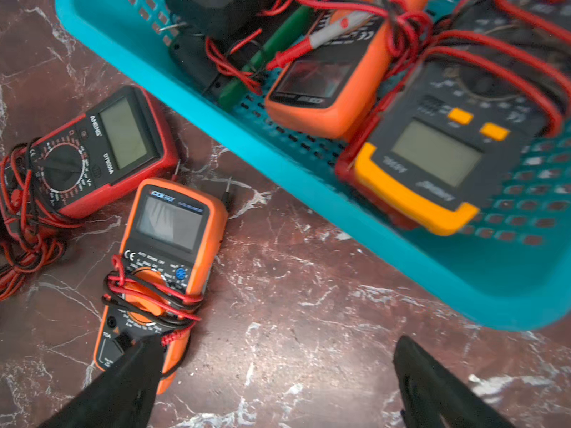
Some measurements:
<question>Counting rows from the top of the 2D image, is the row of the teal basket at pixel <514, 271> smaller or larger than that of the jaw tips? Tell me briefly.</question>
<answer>The row number is smaller for the teal basket at pixel <514, 271>.</answer>
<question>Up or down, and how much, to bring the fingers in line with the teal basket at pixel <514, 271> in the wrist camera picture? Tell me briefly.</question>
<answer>That's 0.3 inches up, gripper frame.</answer>
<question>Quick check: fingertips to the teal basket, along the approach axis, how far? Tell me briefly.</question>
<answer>1.4 inches in the pointing direction.</answer>
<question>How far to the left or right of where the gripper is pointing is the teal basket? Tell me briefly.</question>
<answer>From here, 4.8 inches right.</answer>
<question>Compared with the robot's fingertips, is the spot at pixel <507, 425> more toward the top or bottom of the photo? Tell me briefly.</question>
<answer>The spot at pixel <507, 425> is nearer the bottom of the photo than the robot's fingertips.</answer>
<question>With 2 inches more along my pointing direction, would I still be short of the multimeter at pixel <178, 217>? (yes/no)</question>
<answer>yes</answer>
